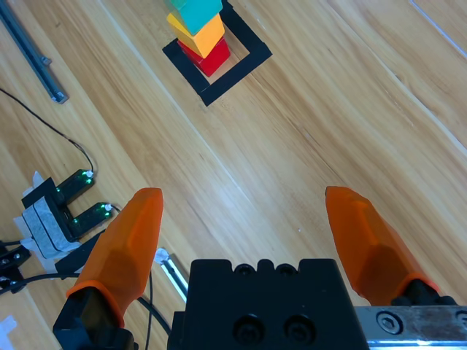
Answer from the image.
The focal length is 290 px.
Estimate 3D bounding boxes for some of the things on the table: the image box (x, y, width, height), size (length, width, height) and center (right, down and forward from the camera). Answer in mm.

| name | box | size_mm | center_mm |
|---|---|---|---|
| black electronic device | [22, 169, 90, 89] | [109, 103, 20] | [-220, 42, 370] |

